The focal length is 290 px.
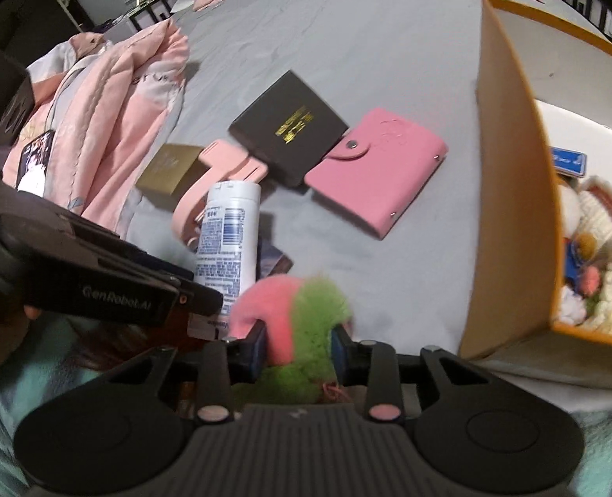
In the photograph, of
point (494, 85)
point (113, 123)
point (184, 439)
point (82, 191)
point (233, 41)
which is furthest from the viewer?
point (233, 41)

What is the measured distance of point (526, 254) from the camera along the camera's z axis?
92 mm

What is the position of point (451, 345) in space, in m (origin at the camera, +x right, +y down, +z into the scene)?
(0.094, 0.061, 0.163)

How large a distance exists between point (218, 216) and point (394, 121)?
6.43 inches

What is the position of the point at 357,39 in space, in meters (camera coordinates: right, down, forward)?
(0.080, -0.324, 0.361)

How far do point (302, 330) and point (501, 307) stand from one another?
0.092m

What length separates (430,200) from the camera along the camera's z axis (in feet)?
0.691

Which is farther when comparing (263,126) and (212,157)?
(212,157)

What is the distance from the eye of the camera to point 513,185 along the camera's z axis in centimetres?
11.8

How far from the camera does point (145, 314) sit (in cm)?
10.6

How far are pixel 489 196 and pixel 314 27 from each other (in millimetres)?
458

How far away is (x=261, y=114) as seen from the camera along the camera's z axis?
8.25 inches

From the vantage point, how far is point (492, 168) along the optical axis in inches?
6.50

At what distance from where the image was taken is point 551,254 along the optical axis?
0.069 meters

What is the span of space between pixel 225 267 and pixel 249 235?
2.6cm

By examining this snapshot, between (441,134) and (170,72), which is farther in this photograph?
(170,72)

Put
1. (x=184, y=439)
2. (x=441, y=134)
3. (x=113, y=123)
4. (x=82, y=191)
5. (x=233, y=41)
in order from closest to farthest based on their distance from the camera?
1. (x=184, y=439)
2. (x=441, y=134)
3. (x=82, y=191)
4. (x=113, y=123)
5. (x=233, y=41)

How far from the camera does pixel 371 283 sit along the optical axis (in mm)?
195

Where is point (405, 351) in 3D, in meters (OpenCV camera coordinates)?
(0.064, 0.065, 0.169)

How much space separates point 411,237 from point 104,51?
61.7 cm

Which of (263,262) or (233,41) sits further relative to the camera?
(233,41)

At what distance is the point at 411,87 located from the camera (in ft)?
0.914

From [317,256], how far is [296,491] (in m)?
0.185
